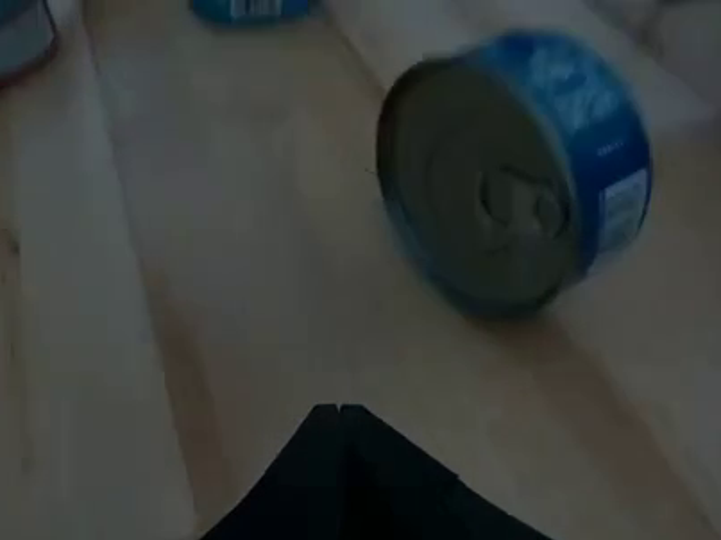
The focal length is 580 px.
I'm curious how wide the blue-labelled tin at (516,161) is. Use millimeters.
Probably around 80 millimeters.
